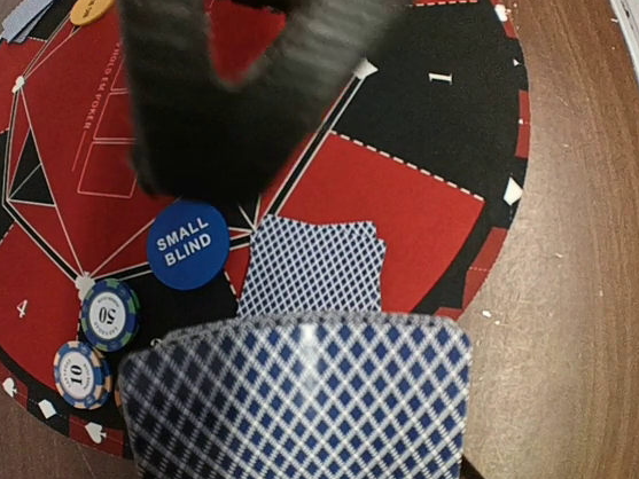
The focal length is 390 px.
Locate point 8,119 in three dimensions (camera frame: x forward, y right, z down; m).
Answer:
(0.239, -0.257, -0.101)

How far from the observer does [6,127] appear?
0.24m

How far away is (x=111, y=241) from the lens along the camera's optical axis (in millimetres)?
203

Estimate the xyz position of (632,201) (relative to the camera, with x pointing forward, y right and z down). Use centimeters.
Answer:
(17.5, 18.4, -2.3)

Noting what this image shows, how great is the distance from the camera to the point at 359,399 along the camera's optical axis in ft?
0.20

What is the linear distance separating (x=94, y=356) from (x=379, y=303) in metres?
0.16

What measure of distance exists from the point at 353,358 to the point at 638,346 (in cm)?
20.2

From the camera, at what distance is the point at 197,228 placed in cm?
19.4

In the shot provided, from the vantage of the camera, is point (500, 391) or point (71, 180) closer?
point (500, 391)

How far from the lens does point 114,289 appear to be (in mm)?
190

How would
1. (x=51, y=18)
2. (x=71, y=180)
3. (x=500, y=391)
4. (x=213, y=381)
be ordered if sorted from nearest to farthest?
(x=213, y=381)
(x=500, y=391)
(x=71, y=180)
(x=51, y=18)

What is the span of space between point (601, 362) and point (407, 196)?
0.460ft

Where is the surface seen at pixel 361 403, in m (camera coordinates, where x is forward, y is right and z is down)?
(0.062, 0.007, 0.028)

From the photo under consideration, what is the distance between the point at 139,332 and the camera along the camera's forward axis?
0.19m

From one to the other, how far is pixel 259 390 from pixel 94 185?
20.8 centimetres

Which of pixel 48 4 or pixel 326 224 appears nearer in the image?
pixel 326 224

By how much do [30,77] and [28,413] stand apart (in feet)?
0.87

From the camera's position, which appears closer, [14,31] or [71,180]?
[71,180]

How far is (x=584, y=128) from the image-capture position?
0.19 m

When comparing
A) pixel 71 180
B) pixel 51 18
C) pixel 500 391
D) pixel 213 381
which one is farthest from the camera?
pixel 51 18

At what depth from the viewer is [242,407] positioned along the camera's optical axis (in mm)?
60

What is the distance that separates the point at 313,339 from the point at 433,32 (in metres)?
0.21

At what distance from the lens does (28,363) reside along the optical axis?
7.68 inches
